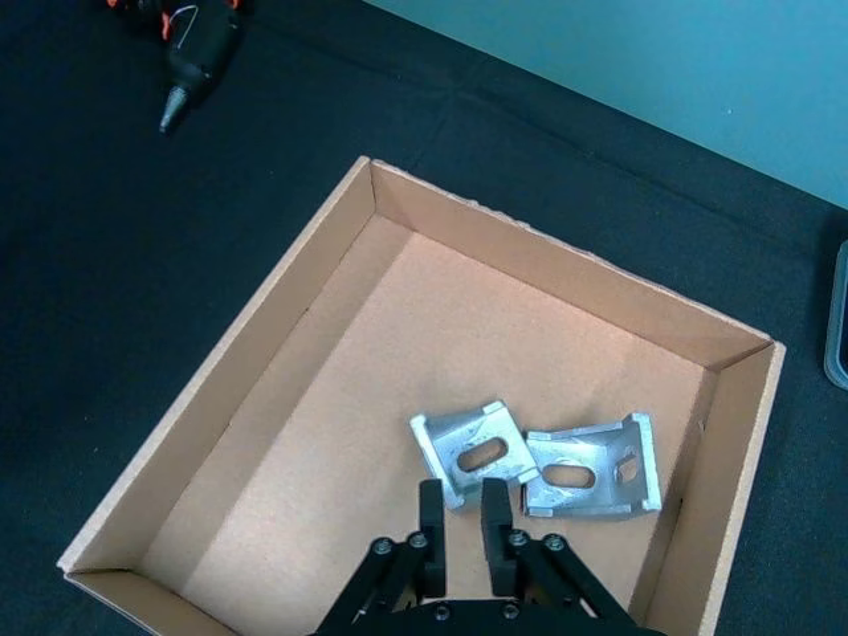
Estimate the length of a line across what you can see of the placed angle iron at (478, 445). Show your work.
Real span: about 4.2 cm
Endpoints: (429, 467), (519, 428)
Span in the image = sqrt((519 - 429)^2 + (467 - 428)^2) = 98 px
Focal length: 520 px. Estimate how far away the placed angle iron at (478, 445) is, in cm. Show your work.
Depth = focal length * real span / span in the image = 520 * 4.2 / 98 = 22.3 cm
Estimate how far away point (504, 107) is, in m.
0.312
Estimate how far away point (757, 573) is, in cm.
21.4
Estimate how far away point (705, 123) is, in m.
0.303
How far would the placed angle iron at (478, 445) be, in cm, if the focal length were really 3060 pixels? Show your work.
Depth = focal length * real span / span in the image = 3060 * 4.2 / 98 = 131.1 cm
